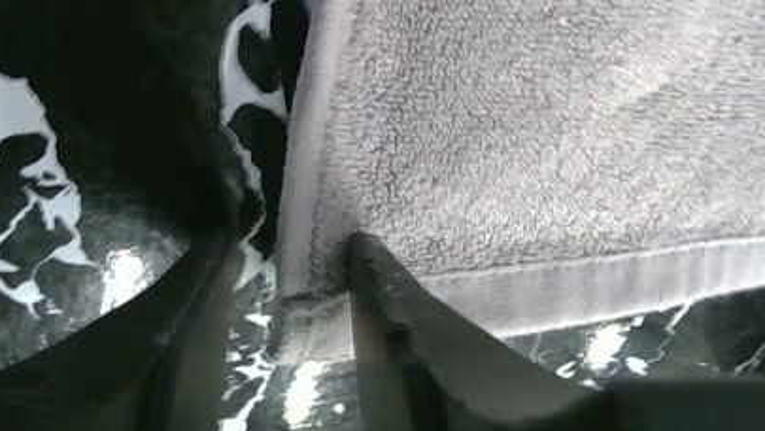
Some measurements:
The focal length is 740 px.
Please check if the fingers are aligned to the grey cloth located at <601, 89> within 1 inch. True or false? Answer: false
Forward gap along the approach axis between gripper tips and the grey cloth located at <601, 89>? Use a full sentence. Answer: Measured along the approach axis, the fingertips are short of the grey cloth located at <601, 89> by 1.2 inches.
